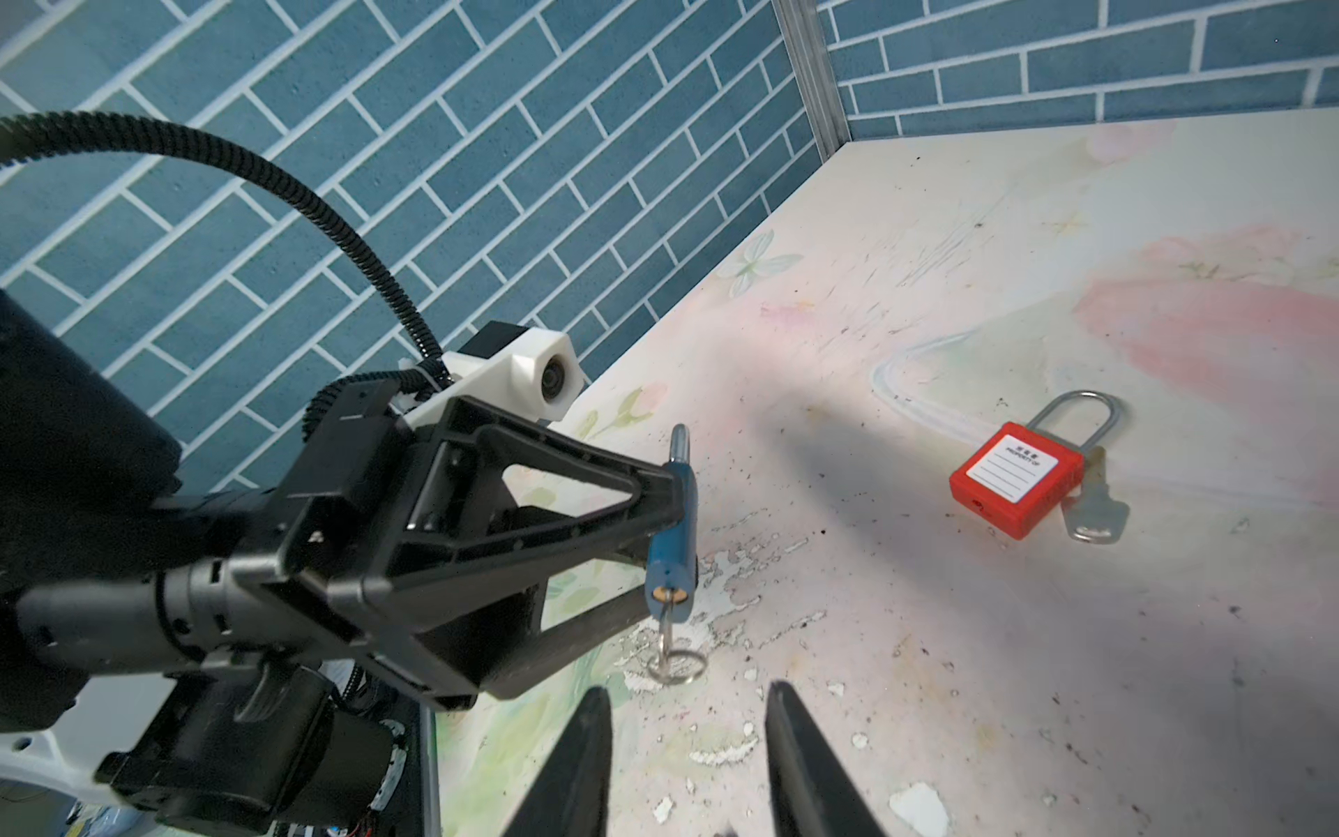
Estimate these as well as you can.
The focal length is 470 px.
Input: how long the red padlock is?
Output: 9.8 centimetres, roughly.
Input: Estimate the distance between the camera and the red padlock.
Output: It's 23.7 centimetres away.
